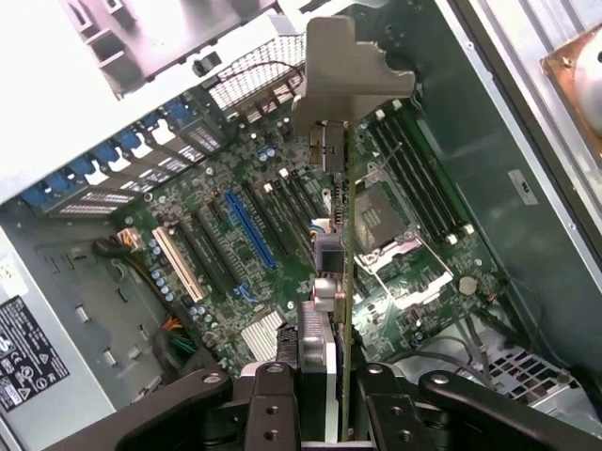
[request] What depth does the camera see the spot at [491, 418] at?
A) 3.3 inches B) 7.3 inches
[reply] A
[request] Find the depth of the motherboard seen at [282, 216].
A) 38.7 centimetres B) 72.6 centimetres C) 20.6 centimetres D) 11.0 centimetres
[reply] A
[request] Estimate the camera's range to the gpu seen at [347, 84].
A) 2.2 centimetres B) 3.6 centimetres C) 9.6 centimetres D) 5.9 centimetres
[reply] C
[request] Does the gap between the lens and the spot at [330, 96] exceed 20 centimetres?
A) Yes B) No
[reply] B
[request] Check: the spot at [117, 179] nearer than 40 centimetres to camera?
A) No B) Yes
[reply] B
